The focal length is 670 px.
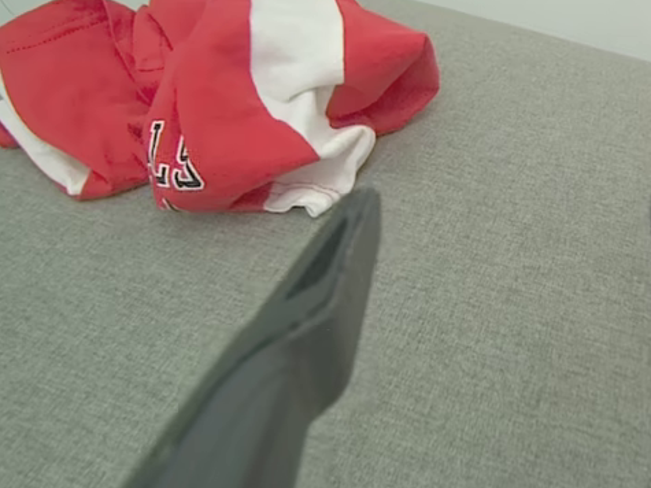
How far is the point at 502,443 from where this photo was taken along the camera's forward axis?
20.6cm

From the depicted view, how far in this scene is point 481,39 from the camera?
43.9cm

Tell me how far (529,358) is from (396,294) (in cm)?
5.6

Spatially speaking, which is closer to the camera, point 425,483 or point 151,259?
point 425,483

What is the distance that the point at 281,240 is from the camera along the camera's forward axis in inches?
10.86

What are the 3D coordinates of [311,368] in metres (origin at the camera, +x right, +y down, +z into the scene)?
(-0.001, 0.016, 0.089)

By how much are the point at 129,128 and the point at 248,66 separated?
0.192 feet

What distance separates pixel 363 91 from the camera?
0.29 m

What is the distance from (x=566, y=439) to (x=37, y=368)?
0.17 metres

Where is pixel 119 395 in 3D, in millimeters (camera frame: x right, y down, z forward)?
(-62, 47, 235)

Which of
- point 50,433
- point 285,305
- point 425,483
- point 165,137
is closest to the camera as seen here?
point 285,305

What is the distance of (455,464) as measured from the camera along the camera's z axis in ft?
0.67

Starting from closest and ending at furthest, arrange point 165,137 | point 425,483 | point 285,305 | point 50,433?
point 285,305 < point 425,483 < point 50,433 < point 165,137

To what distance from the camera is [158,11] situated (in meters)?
0.35

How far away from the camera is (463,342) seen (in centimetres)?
23.3

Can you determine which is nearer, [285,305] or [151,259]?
[285,305]

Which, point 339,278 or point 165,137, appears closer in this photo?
point 339,278

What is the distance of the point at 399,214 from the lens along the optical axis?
28.3cm

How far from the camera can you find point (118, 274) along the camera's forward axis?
0.27 m

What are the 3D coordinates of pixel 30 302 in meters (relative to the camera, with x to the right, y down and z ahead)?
(-0.100, 0.020, 0.265)

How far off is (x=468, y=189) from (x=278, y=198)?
0.08 meters

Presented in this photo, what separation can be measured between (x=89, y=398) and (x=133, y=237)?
71mm

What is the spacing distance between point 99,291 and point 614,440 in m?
0.19
